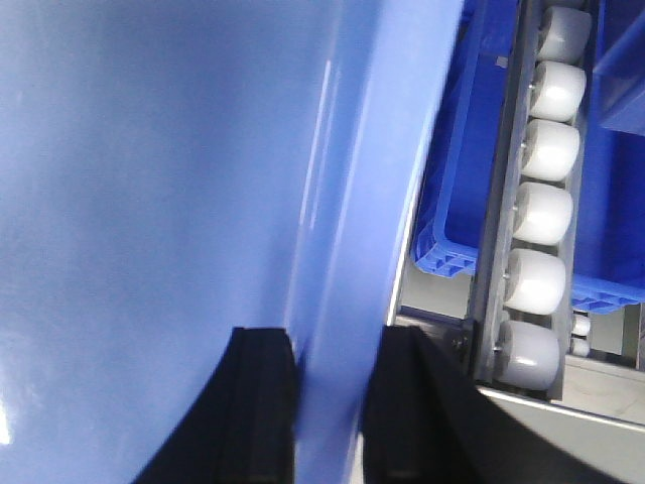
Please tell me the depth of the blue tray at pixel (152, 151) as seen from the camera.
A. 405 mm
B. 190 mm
B
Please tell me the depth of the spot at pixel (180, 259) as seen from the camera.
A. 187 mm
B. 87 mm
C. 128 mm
A
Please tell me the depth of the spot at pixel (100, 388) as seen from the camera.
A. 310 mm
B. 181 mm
B
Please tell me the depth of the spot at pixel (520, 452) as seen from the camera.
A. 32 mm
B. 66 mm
B
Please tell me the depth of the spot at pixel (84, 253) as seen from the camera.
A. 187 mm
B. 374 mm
A
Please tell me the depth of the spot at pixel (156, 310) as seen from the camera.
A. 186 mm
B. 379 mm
A
